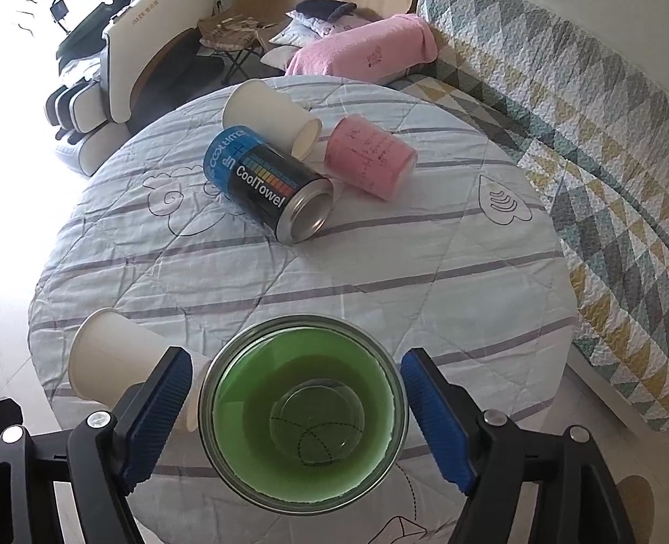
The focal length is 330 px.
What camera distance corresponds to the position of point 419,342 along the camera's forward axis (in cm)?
23.9

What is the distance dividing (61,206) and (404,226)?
1762 millimetres

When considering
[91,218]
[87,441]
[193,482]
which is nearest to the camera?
[87,441]

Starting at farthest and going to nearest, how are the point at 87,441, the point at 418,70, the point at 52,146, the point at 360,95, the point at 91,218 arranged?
the point at 52,146 → the point at 418,70 → the point at 360,95 → the point at 91,218 → the point at 87,441

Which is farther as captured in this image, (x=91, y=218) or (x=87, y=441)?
(x=91, y=218)

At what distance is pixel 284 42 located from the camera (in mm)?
1159

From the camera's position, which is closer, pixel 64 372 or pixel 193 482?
pixel 193 482

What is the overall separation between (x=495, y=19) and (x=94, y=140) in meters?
1.843

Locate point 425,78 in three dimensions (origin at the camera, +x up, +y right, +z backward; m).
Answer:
(0.719, 0.361, -1.061)

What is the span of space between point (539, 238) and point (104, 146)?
1813 mm

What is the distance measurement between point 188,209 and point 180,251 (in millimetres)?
49

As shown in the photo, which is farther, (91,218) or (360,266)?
(91,218)

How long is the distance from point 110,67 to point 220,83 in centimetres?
78.1

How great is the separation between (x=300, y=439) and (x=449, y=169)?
294mm

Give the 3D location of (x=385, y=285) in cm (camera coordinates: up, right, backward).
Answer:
(-1.1, 4.1, -26.3)

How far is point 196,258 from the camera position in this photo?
27.2 cm

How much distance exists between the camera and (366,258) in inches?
10.81

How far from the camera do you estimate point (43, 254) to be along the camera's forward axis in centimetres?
110.4

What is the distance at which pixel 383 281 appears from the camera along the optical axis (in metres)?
0.264

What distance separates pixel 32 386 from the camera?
80.9 centimetres

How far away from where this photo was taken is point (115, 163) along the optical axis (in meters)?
0.339

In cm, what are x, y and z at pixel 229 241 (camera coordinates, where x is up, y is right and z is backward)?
(2.7, -9.2, -28.0)

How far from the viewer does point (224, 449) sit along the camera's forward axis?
0.093 m
